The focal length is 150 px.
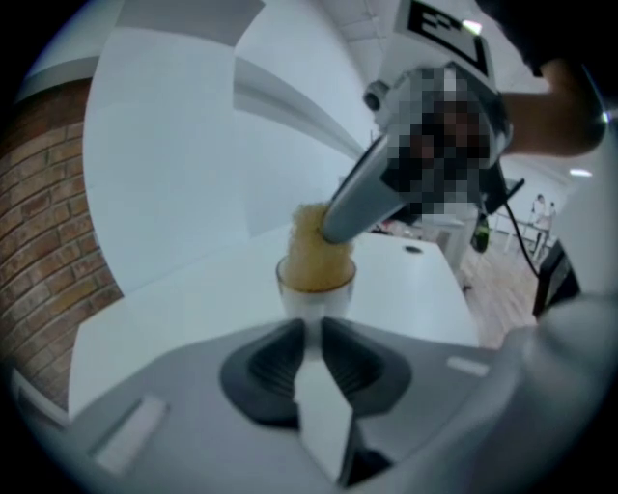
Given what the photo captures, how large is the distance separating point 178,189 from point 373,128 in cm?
338.3

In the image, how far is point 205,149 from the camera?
0.300 m

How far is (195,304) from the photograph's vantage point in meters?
0.208

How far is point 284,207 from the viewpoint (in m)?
0.905

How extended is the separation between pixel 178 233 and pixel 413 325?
520 mm

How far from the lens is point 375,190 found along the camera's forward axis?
0.069m

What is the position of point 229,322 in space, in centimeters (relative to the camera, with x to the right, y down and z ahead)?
(-11.7, 11.1, 18.2)

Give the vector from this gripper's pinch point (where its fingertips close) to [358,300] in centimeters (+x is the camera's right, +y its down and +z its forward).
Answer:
(6.9, 3.2, 10.5)

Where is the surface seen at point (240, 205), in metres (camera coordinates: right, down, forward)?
(-0.225, -0.133, 0.440)

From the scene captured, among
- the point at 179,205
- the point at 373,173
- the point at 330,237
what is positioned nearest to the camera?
the point at 373,173

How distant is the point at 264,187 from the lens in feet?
2.411

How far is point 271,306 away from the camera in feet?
0.709

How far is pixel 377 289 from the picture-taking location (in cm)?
23.5

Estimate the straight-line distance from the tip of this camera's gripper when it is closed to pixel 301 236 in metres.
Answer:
0.062

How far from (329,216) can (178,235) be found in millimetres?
412

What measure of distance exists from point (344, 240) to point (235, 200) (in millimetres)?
440

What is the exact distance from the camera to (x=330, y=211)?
0.087m

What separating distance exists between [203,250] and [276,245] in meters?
0.219

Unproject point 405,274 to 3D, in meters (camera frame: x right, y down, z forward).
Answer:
(0.196, 0.058, 0.267)

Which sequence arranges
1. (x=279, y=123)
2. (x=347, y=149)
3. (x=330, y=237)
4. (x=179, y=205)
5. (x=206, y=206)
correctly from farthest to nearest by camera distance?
(x=347, y=149) → (x=279, y=123) → (x=206, y=206) → (x=179, y=205) → (x=330, y=237)

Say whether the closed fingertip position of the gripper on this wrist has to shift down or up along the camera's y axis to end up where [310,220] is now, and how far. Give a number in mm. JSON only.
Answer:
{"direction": "up", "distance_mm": 72}

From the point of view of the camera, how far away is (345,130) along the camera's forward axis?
1.189 meters

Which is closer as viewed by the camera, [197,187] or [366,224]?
[366,224]

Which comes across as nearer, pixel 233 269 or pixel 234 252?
pixel 233 269

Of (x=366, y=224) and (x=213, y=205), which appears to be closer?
(x=366, y=224)

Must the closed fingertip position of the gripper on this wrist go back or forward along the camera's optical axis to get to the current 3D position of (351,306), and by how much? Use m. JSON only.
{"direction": "forward", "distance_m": 0.095}

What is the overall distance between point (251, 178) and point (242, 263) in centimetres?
50.5
